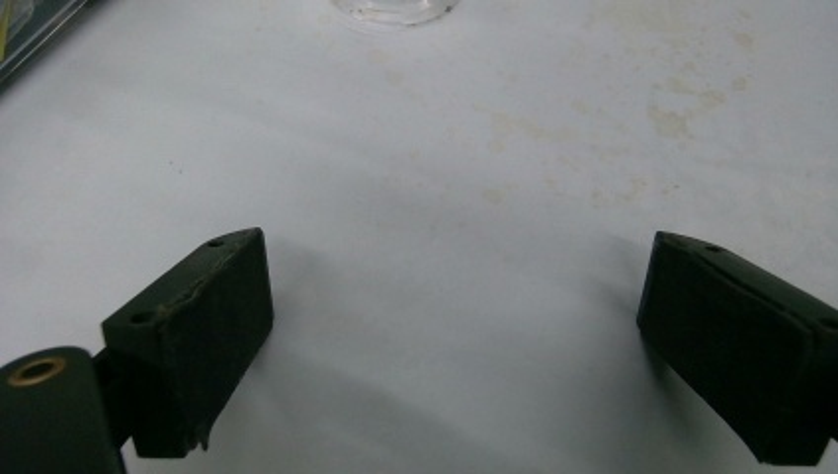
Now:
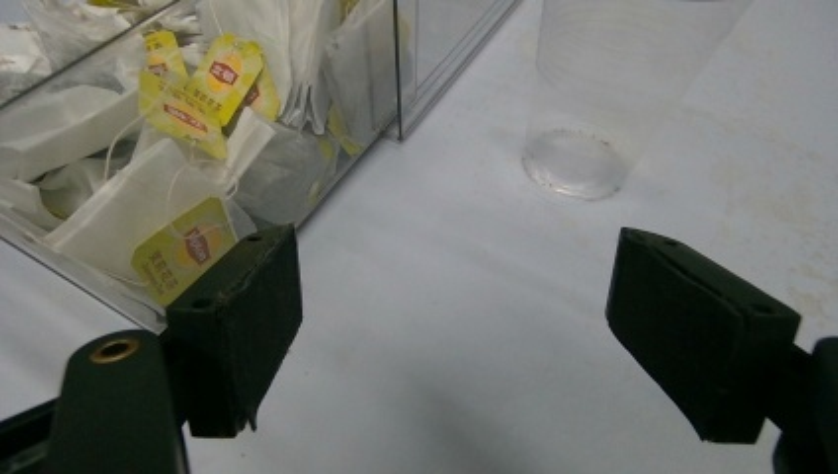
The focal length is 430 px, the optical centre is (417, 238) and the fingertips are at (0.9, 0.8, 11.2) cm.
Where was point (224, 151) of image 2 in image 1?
out of view
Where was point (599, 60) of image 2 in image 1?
out of view
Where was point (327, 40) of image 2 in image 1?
out of view
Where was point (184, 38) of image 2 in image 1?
out of view
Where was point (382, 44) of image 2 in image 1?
out of view
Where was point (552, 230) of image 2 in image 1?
[357, 66]
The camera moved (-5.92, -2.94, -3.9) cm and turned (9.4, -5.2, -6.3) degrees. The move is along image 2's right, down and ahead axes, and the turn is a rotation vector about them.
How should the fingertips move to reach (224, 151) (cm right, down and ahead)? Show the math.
Match in image 1: out of view, so can't triangulate
Depth by eye ≈ 14.1 cm
Right of the camera = (x - centre x) · depth / focal length = (224 - 417) · 14.1 / 430 = -6.3 cm
Down from the camera = (y - centre y) · depth / focal length = (151 - 238) · 14.1 / 430 = -2.9 cm
Offset = (right, down, depth) - fingertips = (-6.3, -2.9, 14.1) - (0.9, 0.8, 11.2) = (-7.2, -3.7, 2.9) cm
Would the fingertips close on that exact spot? no
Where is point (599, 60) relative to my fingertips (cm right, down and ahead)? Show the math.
Match in image 1: out of view, so can't triangulate
Depth by eye ≈ 14.0 cm
Right of the camera = (x - centre x) · depth / focal length = (599 - 417) · 14.0 / 430 = 5.9 cm
Down from the camera = (y - centre y) · depth / focal length = (60 - 238) · 14.0 / 430 = -5.8 cm
Offset = (right, down, depth) - fingertips = (5.9, -5.8, 14.0) - (0.9, 0.8, 11.2) = (5.0, -6.6, 2.8) cm
Would the fingertips close on that exact spot? no
